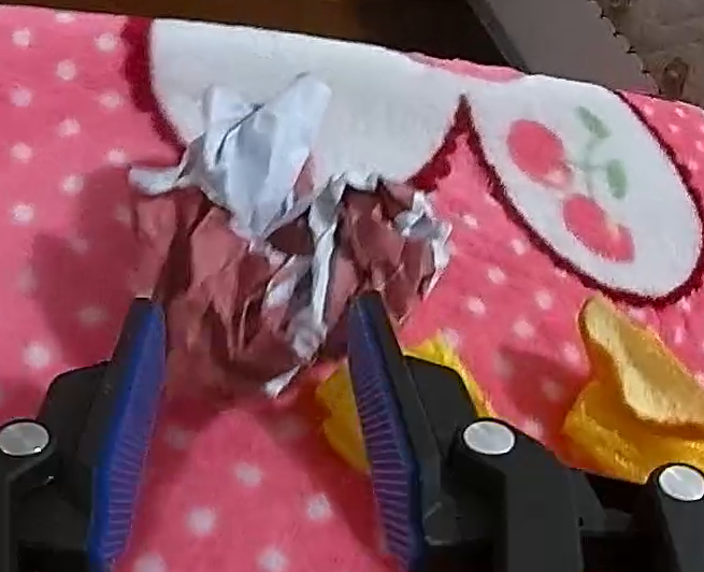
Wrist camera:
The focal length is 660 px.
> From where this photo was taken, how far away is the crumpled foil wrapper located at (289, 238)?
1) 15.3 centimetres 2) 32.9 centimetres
1)
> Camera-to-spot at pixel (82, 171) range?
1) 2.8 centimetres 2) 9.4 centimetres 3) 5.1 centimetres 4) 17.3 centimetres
4)
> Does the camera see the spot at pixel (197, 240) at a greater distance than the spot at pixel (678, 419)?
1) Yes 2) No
2)
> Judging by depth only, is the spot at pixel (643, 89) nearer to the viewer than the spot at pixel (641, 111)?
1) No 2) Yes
1)
